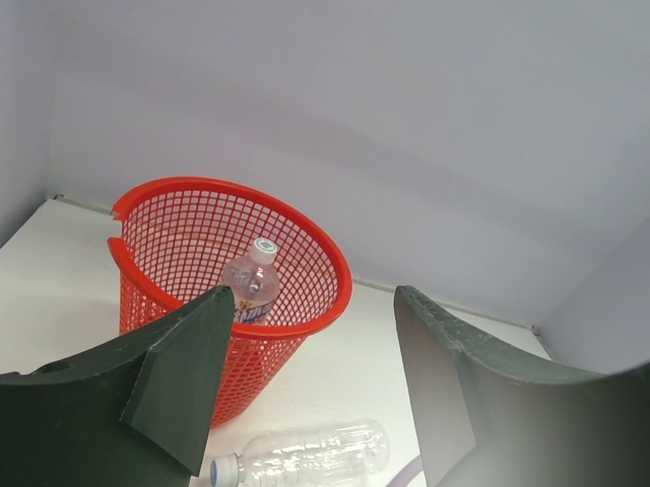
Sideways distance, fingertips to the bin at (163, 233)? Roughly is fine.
19 cm to the left

